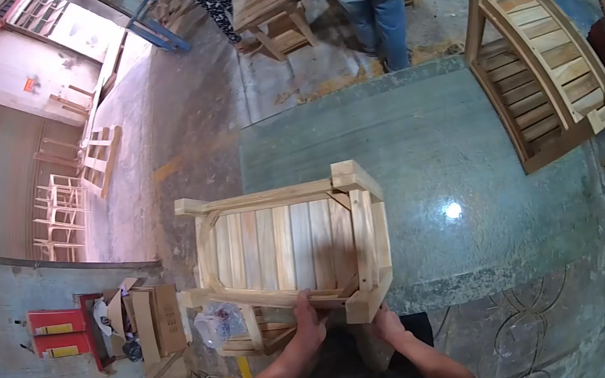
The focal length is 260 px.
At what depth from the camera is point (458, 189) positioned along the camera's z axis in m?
0.75

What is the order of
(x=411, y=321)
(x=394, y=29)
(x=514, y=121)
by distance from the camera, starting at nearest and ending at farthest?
1. (x=514, y=121)
2. (x=394, y=29)
3. (x=411, y=321)

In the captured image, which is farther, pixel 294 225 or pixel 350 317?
pixel 294 225

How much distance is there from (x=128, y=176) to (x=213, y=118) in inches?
52.43

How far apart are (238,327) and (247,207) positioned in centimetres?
64.4

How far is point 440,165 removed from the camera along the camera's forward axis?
0.79 metres

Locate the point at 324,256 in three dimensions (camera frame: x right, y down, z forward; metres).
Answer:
(0.051, 0.155, 0.582)

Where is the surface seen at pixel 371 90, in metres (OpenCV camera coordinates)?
(0.270, -0.380, 0.923)

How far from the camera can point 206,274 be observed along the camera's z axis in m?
0.68

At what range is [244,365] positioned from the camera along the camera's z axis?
138.2cm

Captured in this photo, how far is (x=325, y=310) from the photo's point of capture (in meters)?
0.55

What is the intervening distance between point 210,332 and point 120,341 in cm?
93.2

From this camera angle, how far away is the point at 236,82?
1.78 metres

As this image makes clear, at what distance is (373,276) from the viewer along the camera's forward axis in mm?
516

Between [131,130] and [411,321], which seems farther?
[131,130]

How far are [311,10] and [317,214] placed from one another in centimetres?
171.9

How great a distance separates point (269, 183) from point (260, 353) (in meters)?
0.77

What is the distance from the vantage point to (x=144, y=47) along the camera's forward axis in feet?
9.76

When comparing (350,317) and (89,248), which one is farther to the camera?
(89,248)

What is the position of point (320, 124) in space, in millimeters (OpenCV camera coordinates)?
(71, -251, 990)

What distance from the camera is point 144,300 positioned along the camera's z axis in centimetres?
134.0

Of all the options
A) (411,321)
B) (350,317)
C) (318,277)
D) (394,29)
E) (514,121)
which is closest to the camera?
(350,317)

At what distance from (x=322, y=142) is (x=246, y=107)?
0.93m
